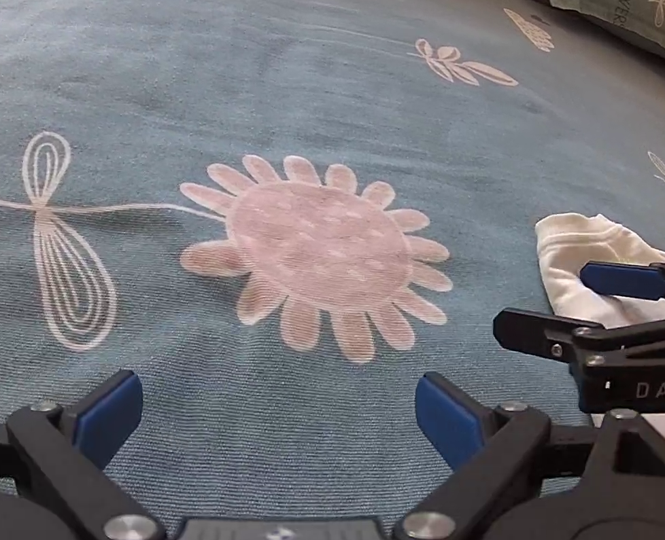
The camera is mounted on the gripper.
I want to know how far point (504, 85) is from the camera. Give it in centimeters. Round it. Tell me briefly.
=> In camera coordinates, point (504, 85) has a depth of 47 cm.
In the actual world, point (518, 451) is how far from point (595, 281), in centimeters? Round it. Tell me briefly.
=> The segment joining point (518, 451) and point (595, 281) has a length of 22 cm.
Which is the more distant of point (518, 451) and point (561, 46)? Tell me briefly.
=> Between point (518, 451) and point (561, 46), the more distant from the lens is point (561, 46).
